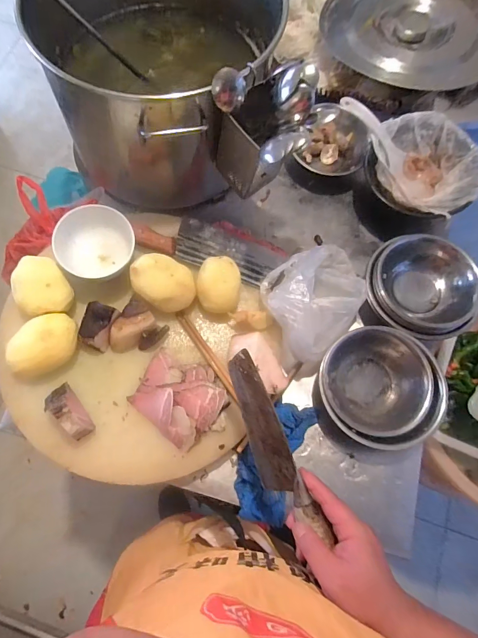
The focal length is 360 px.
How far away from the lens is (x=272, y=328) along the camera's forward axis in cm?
53.8

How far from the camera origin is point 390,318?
55.0 cm

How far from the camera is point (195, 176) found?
0.61 m

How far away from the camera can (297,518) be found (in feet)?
1.12

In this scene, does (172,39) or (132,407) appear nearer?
(132,407)

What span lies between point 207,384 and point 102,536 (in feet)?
3.14

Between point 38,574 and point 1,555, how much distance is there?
14.2 centimetres

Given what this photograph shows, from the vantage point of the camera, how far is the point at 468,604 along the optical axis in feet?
3.93

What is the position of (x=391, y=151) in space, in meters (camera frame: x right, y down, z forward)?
(0.247, -0.269, 0.649)

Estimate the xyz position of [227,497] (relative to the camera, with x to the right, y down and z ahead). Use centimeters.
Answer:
(-1.8, 25.1, 47.6)

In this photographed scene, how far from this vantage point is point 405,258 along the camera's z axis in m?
0.58

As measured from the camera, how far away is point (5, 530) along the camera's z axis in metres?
1.06

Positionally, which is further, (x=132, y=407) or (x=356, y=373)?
(x=356, y=373)

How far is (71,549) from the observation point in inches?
42.15

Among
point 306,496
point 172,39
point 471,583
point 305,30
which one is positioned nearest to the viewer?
point 306,496

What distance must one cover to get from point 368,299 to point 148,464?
39.7 cm

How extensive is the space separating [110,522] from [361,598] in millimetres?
1045

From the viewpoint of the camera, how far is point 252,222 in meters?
0.66

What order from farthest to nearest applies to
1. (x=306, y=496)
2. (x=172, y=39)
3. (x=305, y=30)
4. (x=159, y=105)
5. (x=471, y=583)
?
(x=471, y=583), (x=305, y=30), (x=172, y=39), (x=159, y=105), (x=306, y=496)

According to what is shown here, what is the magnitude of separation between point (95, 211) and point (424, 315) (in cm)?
52.1

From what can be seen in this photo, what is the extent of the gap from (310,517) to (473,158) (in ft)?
2.02

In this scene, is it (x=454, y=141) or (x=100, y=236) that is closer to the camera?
(x=100, y=236)

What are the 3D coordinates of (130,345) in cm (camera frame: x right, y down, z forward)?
(-15.6, 4.1, 49.5)
